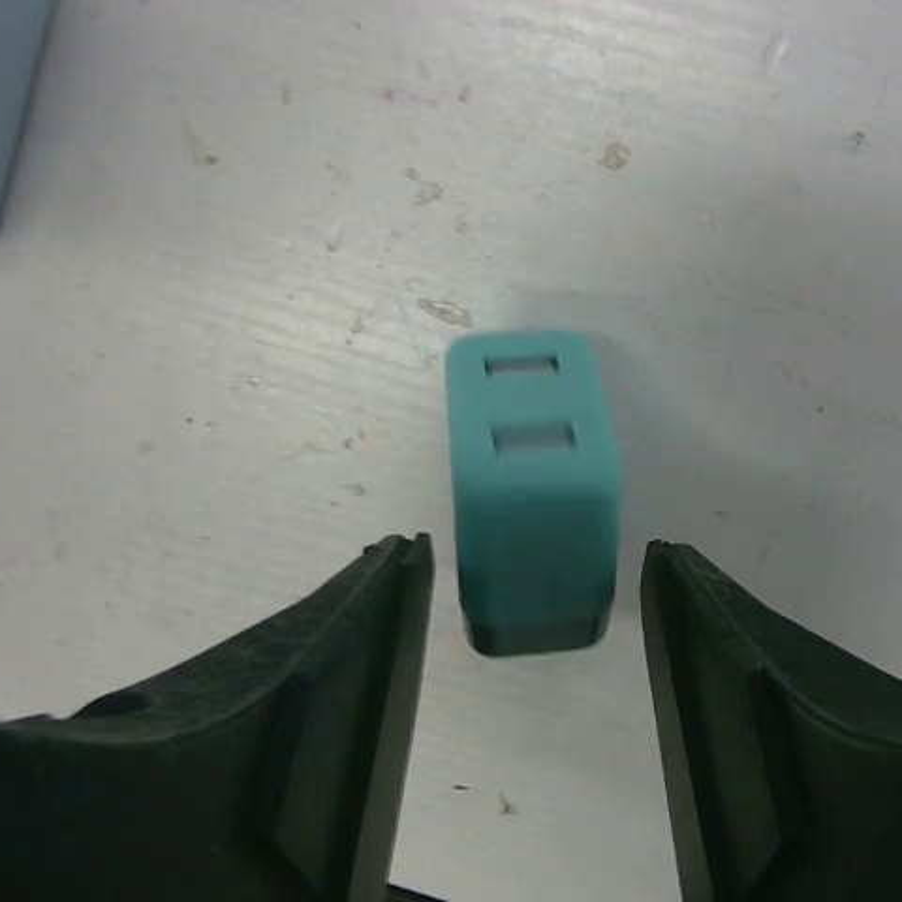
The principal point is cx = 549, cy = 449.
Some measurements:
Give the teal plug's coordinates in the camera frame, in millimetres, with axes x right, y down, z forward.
(-2, 2, 125)

